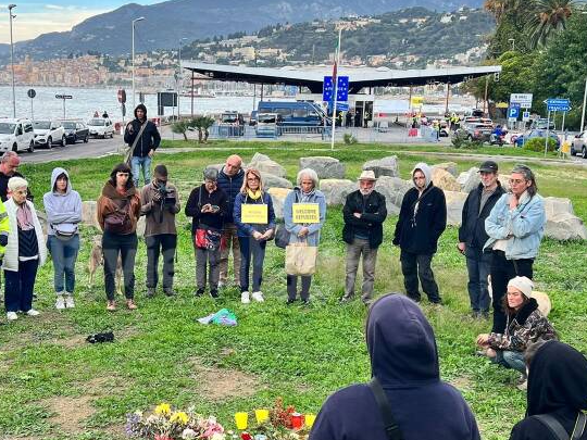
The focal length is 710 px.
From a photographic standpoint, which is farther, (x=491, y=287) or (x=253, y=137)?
(x=253, y=137)

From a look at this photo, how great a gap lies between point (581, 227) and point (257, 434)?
1204 cm

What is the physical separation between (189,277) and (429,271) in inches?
154

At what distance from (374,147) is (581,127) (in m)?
26.6

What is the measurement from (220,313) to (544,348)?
6590mm

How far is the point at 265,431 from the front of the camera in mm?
5966

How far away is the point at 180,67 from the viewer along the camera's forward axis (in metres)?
51.7

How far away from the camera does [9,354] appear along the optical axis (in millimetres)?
8000

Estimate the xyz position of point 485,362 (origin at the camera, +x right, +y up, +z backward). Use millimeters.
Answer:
(2165, -1631, -8249)

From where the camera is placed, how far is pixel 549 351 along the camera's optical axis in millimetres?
3119

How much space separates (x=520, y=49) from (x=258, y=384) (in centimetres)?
7421

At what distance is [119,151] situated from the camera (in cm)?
3409

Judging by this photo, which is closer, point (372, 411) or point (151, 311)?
point (372, 411)

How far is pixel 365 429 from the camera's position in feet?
8.80

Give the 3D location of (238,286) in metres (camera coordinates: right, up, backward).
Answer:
(-0.88, -1.05, -11.07)

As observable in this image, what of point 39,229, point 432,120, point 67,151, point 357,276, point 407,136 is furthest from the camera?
point 432,120

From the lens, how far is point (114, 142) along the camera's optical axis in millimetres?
43876

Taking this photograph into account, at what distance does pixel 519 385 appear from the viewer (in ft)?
25.0

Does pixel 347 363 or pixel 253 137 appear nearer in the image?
pixel 347 363

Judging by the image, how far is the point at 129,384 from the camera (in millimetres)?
7229

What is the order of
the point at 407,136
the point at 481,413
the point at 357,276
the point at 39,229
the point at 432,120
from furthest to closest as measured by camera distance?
the point at 432,120 → the point at 407,136 → the point at 357,276 → the point at 39,229 → the point at 481,413

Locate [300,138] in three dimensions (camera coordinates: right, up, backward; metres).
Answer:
(0.35, 4.92, -43.48)

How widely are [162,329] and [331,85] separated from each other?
25.6 metres
